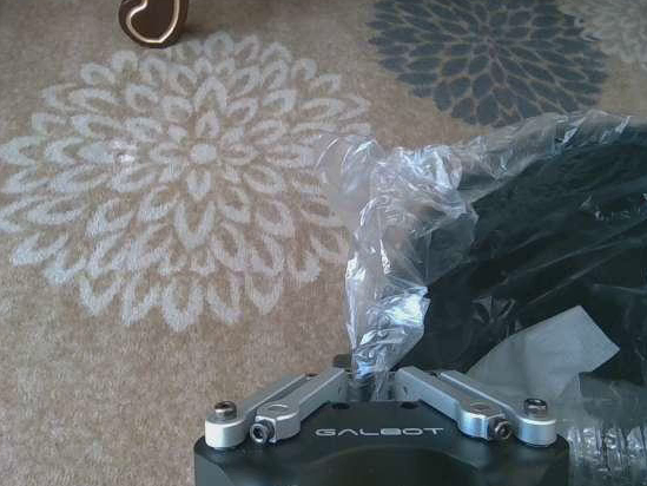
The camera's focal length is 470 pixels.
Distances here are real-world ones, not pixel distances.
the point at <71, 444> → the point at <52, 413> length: 3.4 centimetres.
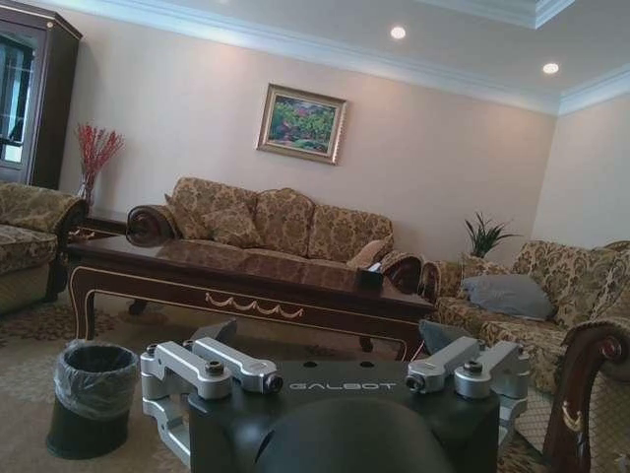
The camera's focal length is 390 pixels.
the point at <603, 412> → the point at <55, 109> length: 427.3 centimetres.
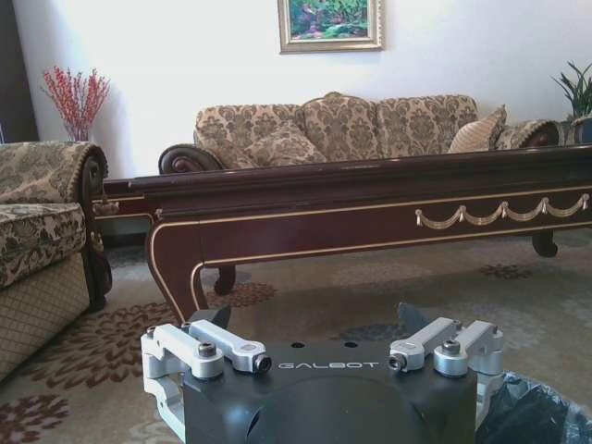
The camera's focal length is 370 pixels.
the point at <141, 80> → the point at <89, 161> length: 153.1 centimetres.
